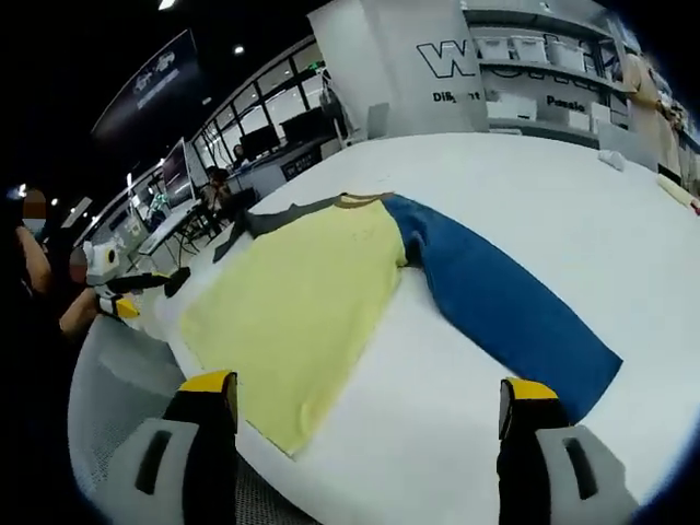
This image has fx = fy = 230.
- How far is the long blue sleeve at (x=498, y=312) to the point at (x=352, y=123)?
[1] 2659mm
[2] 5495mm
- 1
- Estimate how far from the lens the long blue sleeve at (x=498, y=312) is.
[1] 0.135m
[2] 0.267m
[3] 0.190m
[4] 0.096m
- 3
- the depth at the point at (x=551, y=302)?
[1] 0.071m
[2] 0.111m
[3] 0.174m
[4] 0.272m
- 3
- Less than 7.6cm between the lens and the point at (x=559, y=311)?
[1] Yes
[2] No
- 2
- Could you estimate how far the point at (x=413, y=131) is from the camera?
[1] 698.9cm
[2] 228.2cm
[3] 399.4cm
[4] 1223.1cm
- 2
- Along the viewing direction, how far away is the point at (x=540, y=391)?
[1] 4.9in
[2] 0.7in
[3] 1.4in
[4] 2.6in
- 4
